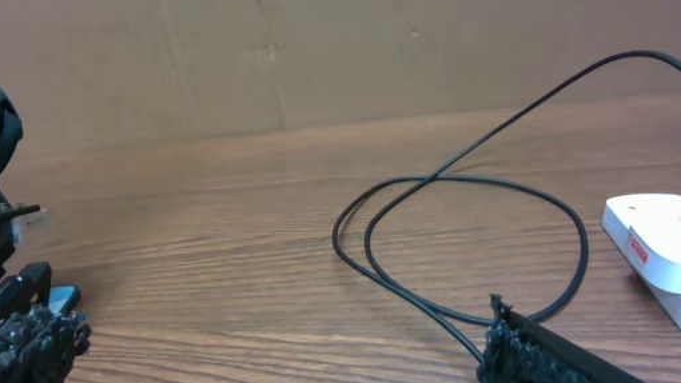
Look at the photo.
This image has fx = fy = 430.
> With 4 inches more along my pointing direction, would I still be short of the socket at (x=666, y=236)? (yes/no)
Yes.
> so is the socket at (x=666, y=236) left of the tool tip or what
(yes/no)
No.
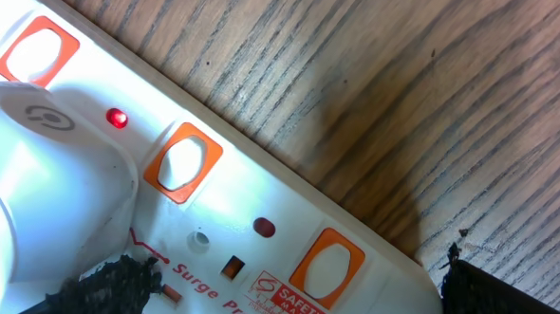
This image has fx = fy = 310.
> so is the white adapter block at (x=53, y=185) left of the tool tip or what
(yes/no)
Yes.
